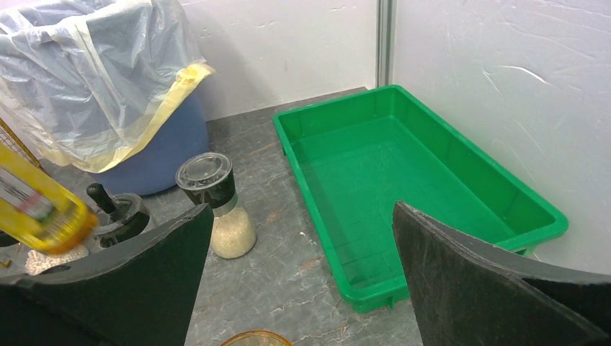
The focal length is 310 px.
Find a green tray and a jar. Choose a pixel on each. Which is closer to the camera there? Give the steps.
Green tray: pixel (376, 153), depth ≈ 53.1 cm
Jar: pixel (204, 174), depth ≈ 33.4 cm
Comparison: 33.4 < 53.1
Answer: jar
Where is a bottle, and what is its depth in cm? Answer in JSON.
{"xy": [47, 219], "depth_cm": 21.4}
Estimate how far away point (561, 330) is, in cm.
5.6
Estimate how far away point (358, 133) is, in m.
0.582
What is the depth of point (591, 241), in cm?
31.8
